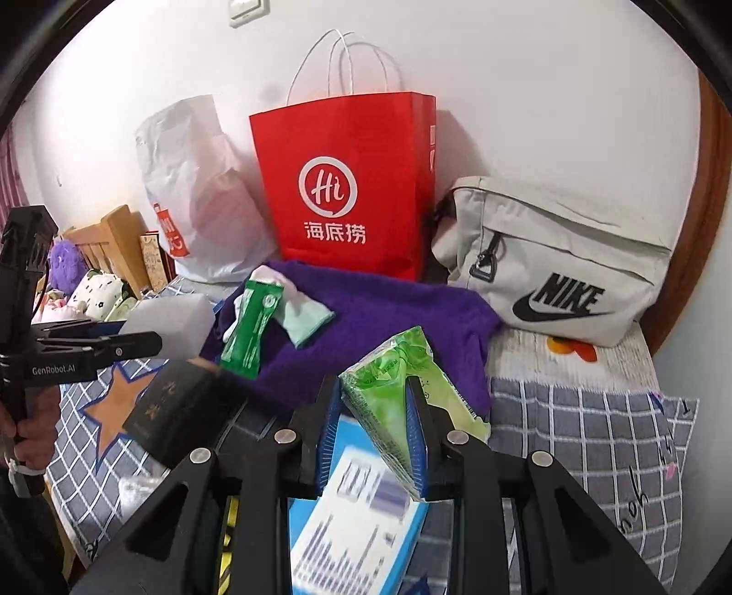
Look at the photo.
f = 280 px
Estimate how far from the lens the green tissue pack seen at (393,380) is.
12.7 centimetres
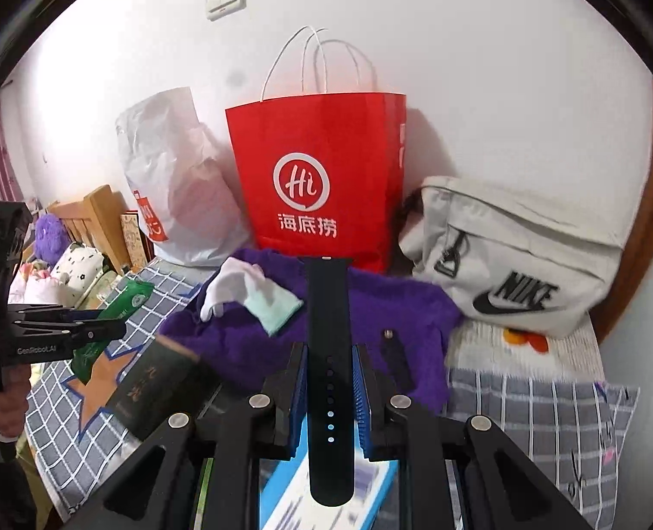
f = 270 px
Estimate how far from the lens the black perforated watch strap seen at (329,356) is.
11.2 centimetres
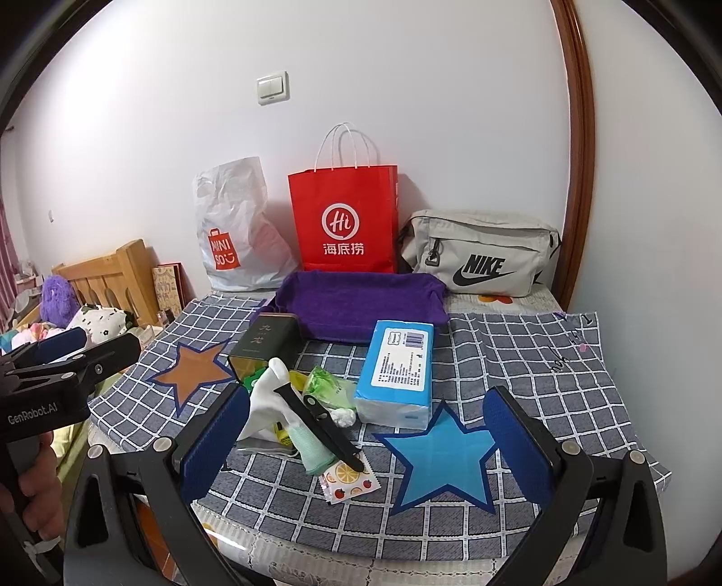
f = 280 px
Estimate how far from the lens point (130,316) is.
94.3 centimetres
